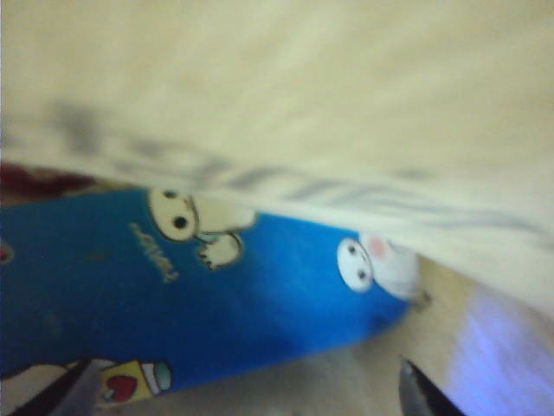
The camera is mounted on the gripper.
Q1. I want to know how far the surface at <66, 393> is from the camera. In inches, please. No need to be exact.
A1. Roughly 3 in.

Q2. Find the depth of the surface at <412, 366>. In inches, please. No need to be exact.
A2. 4 in, roughly.

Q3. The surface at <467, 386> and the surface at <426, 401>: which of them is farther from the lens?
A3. The more distant is the surface at <467, 386>.

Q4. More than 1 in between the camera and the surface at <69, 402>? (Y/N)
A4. Y

